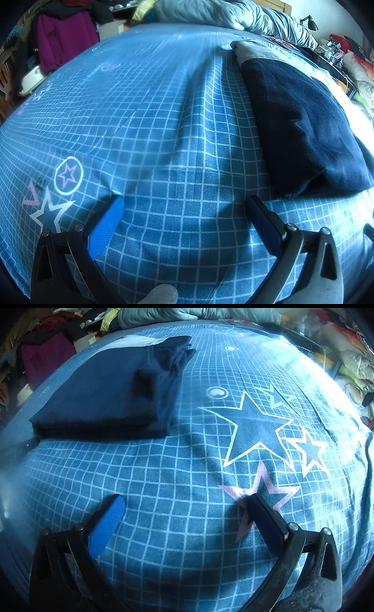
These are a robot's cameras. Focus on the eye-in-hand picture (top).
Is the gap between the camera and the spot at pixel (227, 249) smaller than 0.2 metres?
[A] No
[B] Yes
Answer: B
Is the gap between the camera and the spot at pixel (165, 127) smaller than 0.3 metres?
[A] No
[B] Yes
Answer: B
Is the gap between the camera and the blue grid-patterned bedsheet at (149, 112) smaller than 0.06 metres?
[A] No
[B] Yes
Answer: A
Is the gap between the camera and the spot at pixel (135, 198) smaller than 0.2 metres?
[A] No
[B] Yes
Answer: B
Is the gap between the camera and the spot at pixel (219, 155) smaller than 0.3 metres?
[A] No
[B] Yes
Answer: B
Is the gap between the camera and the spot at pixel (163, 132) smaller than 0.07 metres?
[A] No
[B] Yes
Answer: A
